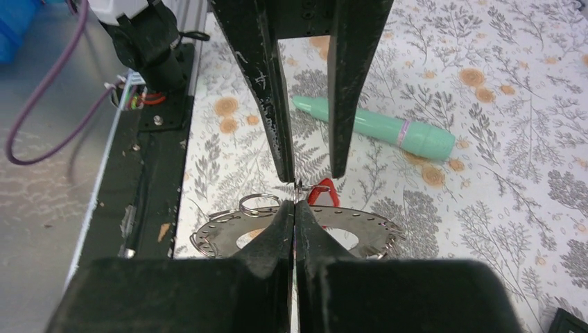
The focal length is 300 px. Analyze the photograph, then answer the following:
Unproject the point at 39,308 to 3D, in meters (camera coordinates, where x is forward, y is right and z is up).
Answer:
(0.357, -0.310, -0.167)

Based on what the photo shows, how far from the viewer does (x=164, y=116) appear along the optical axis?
0.479 metres

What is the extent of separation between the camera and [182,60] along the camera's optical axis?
0.540m

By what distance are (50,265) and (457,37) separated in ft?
2.367

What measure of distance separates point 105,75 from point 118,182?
0.242 meters

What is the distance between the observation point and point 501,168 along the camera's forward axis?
406mm

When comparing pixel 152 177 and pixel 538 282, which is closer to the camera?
pixel 538 282

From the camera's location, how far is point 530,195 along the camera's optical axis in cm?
38.5

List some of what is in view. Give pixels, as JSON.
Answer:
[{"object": "keyring", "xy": [374, 229]}]

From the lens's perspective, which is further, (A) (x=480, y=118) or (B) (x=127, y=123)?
(B) (x=127, y=123)

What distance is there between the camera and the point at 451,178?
404 millimetres

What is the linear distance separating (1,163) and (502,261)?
2.381 ft

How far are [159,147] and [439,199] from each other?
41.2cm

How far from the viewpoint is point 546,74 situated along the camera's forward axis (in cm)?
48.1

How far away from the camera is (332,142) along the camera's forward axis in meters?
0.134

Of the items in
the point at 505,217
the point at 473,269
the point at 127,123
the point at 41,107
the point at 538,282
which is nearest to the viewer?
the point at 473,269

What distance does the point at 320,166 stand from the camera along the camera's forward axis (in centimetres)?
42.8

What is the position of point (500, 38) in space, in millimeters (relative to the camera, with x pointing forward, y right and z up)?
(526, 361, 233)
